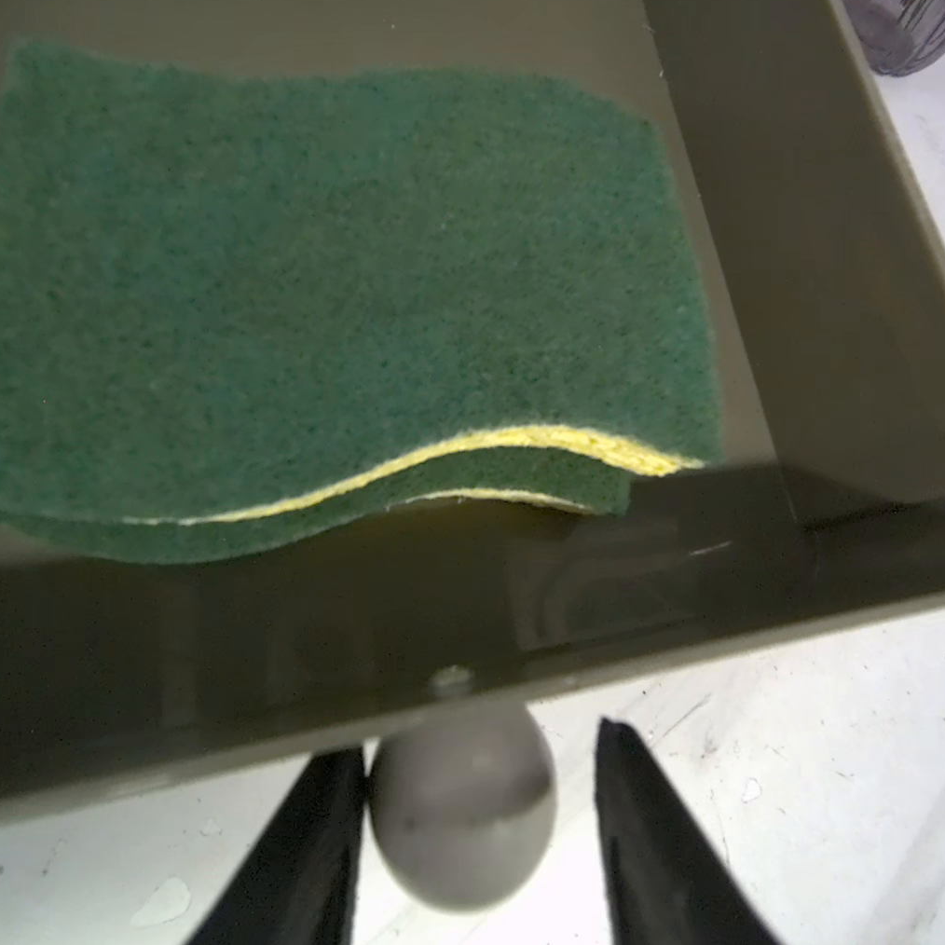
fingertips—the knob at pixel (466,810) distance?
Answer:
14 millimetres.
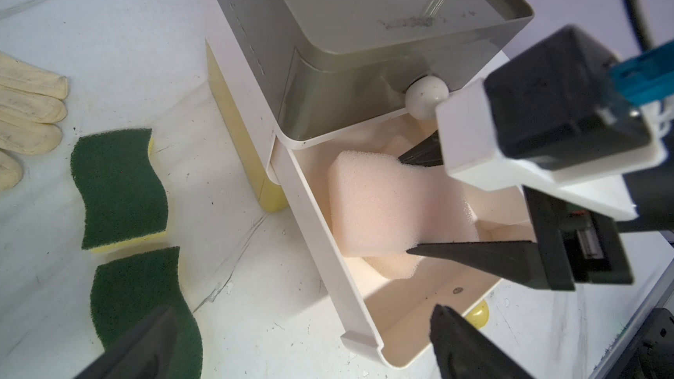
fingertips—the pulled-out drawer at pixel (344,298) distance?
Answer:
98 millimetres.
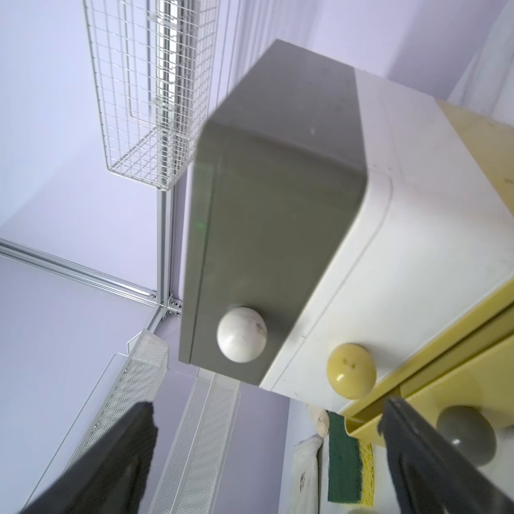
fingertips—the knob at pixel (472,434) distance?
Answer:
133 millimetres.
